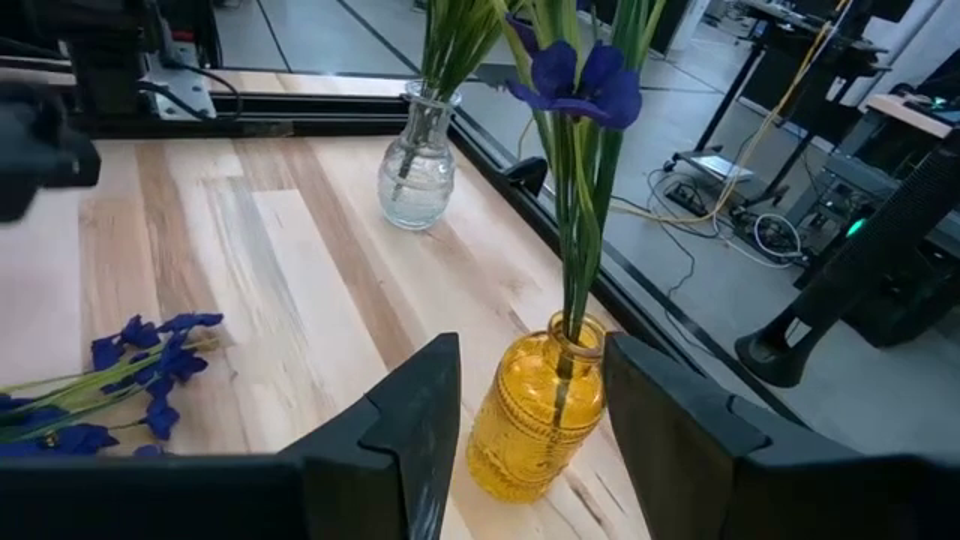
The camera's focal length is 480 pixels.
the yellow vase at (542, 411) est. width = 0.059 m
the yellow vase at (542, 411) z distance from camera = 0.250 m
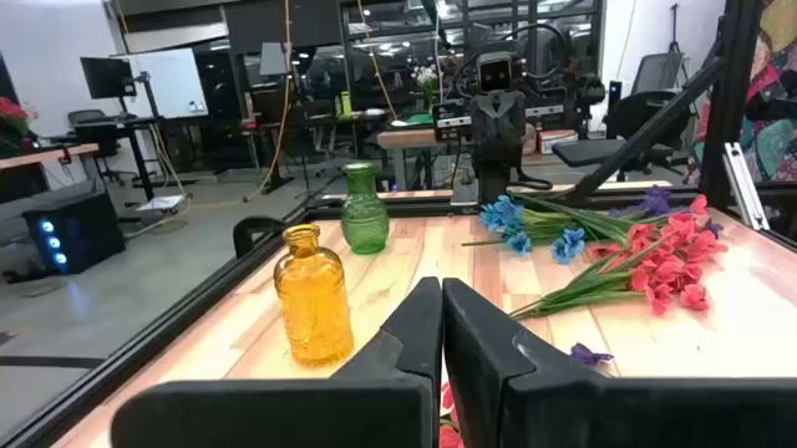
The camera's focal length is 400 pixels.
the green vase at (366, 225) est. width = 0.065 m
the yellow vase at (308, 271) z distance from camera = 0.358 m
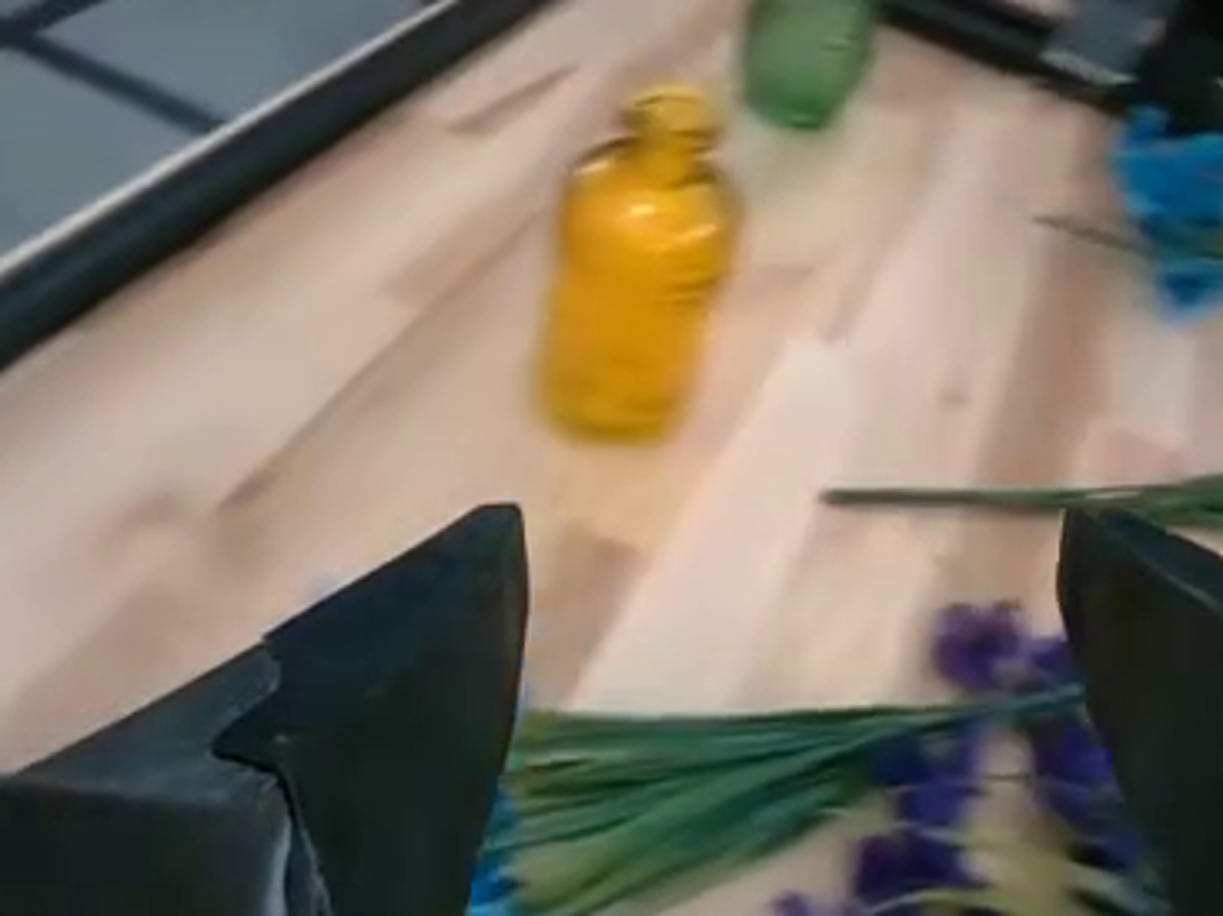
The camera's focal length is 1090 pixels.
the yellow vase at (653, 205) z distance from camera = 0.351 m
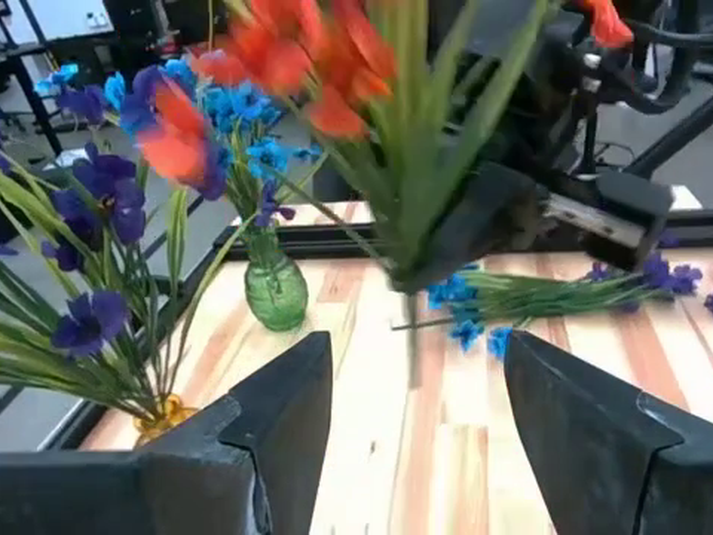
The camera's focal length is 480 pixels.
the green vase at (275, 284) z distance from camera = 0.565 m
